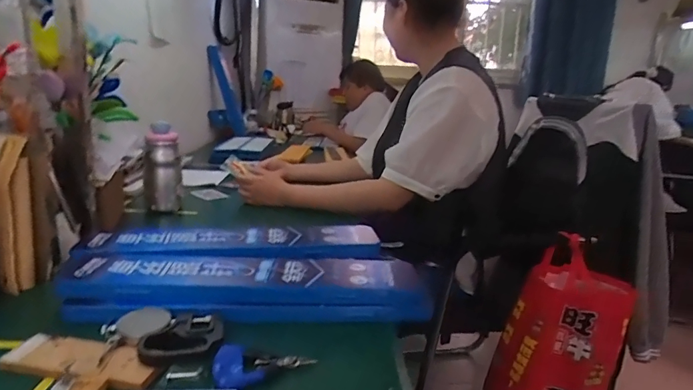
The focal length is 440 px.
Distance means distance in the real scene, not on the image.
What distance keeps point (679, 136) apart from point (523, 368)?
81.67 inches

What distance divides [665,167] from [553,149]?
1003 mm

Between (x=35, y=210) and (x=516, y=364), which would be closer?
(x=35, y=210)

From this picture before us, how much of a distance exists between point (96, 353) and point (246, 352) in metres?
0.151

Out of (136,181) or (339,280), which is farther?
(136,181)

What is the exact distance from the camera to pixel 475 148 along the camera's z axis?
0.999 meters

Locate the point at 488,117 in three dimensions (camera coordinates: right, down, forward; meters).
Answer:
(0.325, -0.178, 1.002)

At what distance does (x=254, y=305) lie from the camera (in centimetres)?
53.8

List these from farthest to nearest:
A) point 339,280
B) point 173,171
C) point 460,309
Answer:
point 460,309 > point 173,171 > point 339,280

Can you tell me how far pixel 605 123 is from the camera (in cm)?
106.4

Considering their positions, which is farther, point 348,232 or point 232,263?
point 348,232

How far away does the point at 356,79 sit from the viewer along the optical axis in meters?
2.512

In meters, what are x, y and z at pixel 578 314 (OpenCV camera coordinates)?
(0.525, 0.270, 0.989)

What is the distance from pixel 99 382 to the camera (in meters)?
0.403

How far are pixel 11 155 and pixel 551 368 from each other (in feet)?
3.635

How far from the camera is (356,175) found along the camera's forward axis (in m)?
1.408

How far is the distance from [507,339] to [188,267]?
0.778 meters

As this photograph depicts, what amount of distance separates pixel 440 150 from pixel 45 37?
747mm

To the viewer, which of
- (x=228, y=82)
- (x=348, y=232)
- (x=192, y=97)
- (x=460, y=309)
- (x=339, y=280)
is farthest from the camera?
(x=228, y=82)

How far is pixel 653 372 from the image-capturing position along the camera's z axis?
1.588 meters

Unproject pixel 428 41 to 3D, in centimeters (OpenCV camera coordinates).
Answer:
(22.4, -42.1, 119.4)

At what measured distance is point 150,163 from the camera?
3.040 ft

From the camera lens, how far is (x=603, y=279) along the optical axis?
1056 mm
